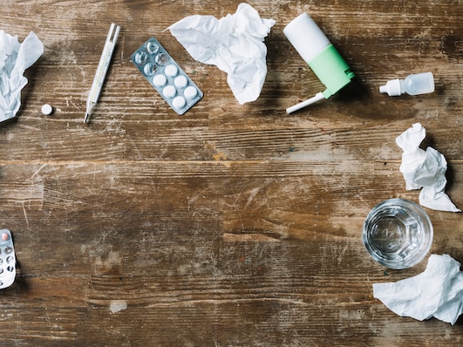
is the small dropper bottle at (410, 85) closer than 37 cm to the camera
Return a boolean.
Answer: false
How much distance separates the camera from the throat spray bottle at (317, 57)? Use cm. Leave out the unit.
Answer: 80.2
Tell me how far into the scene the crumpled tissue paper wad at (229, 47) sits, measured from the camera. Use cm. Leave out the unit.
Answer: 82.7
